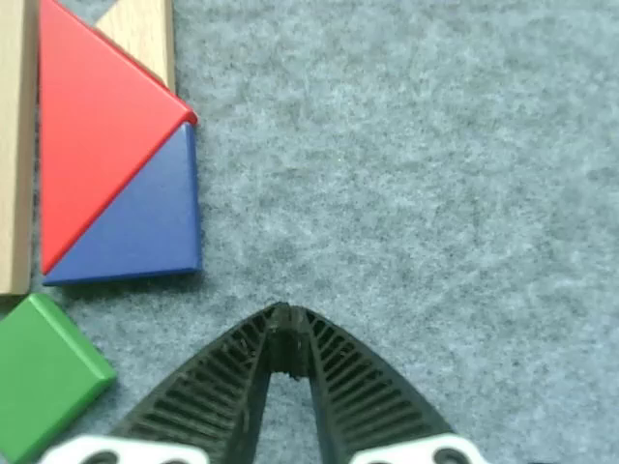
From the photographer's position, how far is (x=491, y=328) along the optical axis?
13.3cm

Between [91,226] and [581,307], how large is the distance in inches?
5.86

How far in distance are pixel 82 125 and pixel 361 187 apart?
3.45 inches

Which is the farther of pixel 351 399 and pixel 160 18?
pixel 160 18

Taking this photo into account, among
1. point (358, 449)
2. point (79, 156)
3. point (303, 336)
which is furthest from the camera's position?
point (79, 156)

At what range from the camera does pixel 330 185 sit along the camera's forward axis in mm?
140

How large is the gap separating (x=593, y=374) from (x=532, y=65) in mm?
100

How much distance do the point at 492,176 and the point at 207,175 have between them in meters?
0.091

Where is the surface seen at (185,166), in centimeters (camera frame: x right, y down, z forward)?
(-4.0, -2.0, 13.2)

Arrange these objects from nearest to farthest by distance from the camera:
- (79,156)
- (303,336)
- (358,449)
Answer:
(358,449) → (303,336) → (79,156)

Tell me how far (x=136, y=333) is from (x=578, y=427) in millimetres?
134

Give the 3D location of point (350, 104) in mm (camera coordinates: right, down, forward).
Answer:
(10, -42, 144)

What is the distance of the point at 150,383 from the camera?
131 millimetres

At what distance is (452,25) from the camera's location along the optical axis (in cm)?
14.8

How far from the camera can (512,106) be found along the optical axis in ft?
0.469

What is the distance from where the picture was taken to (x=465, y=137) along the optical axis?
0.464ft

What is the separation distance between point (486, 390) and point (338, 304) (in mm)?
50

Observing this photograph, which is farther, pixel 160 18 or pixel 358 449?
pixel 160 18

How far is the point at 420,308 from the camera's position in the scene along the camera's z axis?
0.134m

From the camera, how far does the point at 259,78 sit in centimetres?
14.5

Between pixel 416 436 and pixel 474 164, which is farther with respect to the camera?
pixel 474 164

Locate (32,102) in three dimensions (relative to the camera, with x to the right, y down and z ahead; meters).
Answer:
(-0.095, -0.043, 0.145)

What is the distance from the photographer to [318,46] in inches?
5.79
